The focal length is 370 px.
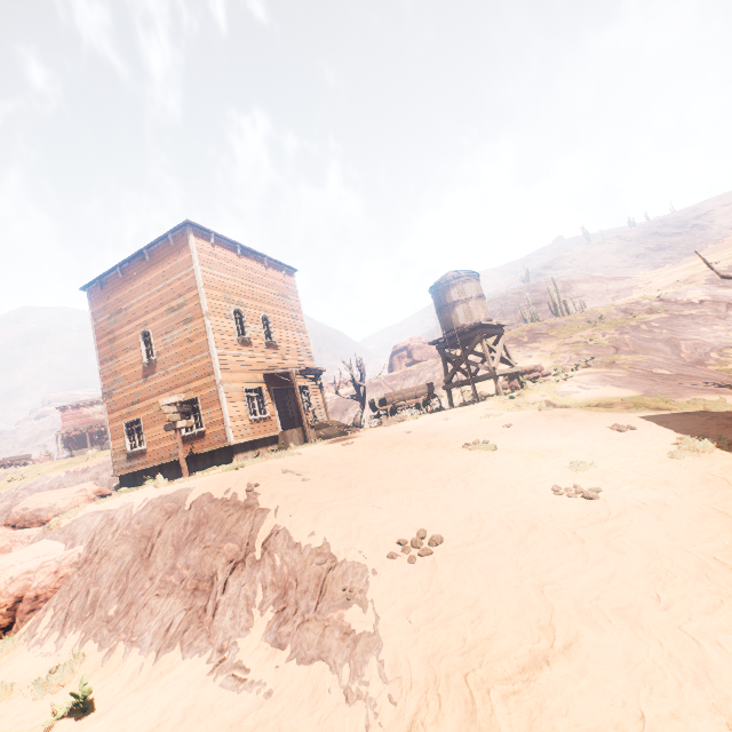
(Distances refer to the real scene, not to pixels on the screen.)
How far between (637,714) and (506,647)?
1021 millimetres

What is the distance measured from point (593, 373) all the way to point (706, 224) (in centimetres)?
7605

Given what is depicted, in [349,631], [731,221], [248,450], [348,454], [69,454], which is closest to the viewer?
[349,631]

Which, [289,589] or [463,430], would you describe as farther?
[463,430]

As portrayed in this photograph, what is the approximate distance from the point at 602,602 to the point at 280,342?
18649mm

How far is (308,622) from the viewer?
4.82 meters

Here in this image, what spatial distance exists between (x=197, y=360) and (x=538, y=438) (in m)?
13.9

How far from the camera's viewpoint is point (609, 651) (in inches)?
127

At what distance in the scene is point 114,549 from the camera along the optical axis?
8.73 meters

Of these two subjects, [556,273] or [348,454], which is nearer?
[348,454]

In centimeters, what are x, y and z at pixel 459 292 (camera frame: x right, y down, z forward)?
(449, -356, 1764)

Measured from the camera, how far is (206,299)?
16453 mm

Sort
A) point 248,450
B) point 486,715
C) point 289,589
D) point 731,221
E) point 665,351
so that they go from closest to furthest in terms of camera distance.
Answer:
point 486,715, point 289,589, point 248,450, point 665,351, point 731,221

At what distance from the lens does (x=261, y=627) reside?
5117 mm

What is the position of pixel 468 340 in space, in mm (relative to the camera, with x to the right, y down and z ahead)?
(5476, -1377, 19578)

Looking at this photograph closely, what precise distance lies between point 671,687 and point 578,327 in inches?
1265

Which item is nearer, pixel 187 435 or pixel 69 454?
pixel 187 435

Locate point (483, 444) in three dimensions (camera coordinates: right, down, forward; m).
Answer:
(3.20, 2.14, 10.00)

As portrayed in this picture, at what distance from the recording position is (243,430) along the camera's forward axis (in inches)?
635

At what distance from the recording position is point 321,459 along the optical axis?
10.6m

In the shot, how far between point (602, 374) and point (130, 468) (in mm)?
23225

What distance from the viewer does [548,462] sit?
8.04 metres

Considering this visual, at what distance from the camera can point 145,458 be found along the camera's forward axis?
17.6 m
